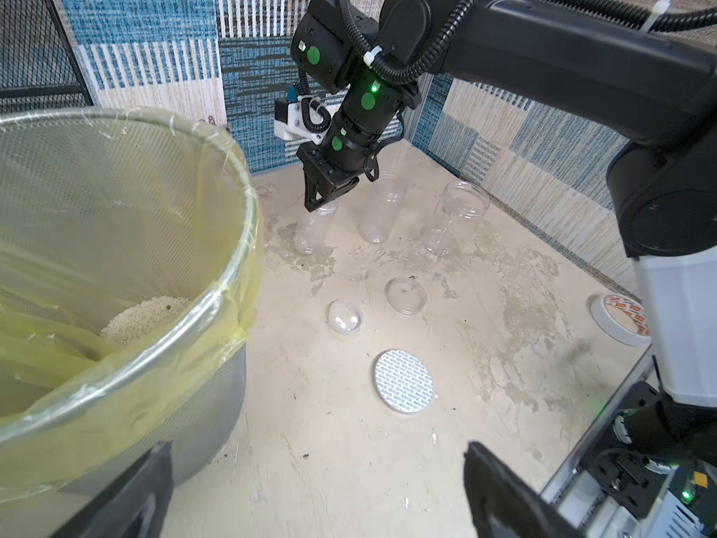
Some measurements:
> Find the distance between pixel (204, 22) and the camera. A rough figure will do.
48 centimeters
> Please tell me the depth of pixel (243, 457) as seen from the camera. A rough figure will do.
34 centimeters
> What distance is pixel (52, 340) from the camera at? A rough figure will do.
24 centimeters
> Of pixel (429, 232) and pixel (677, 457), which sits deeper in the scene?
pixel (429, 232)
